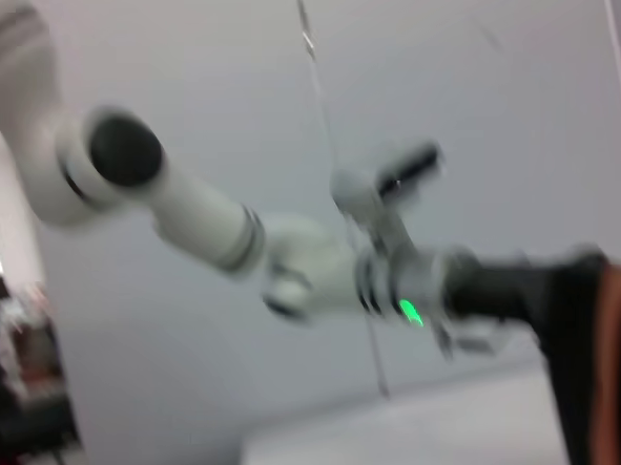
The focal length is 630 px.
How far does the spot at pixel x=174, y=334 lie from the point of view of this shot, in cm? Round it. Around 84 centimetres.
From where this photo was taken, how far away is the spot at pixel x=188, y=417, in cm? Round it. Depth: 84 centimetres.
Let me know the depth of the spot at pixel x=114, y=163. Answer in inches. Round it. 17 inches, roughly.
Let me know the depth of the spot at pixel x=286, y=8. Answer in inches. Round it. Its depth is about 33 inches.
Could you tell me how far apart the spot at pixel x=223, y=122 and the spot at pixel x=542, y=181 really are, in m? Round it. Somewhere around 0.44 metres.
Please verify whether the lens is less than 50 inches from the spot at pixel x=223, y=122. yes
